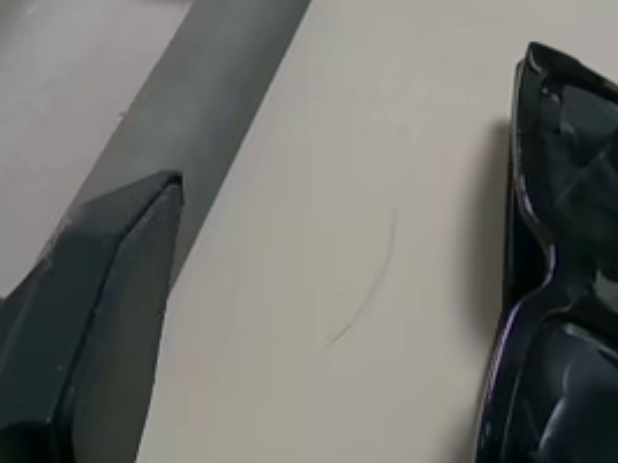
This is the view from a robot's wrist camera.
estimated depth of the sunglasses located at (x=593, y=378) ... 19 cm
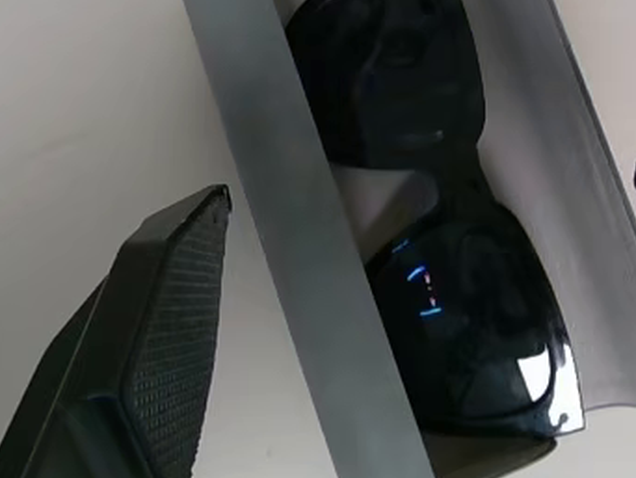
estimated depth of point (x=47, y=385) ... 8 cm
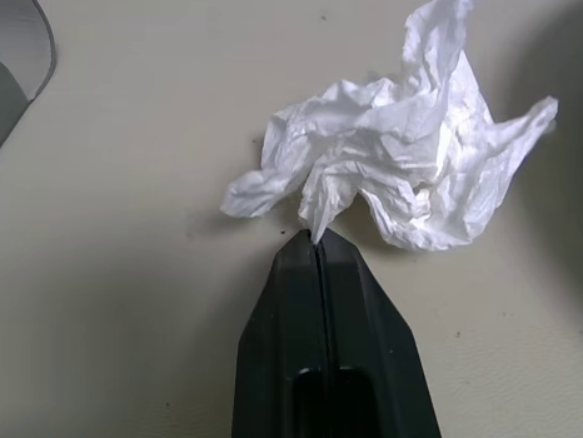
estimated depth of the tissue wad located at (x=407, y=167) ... 11 cm
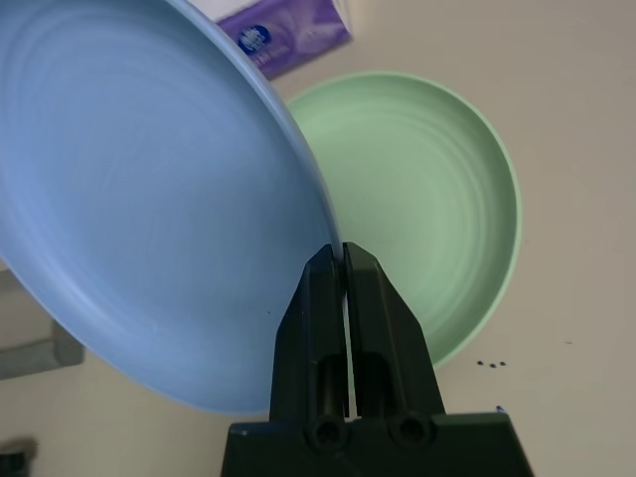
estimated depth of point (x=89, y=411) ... 31 cm
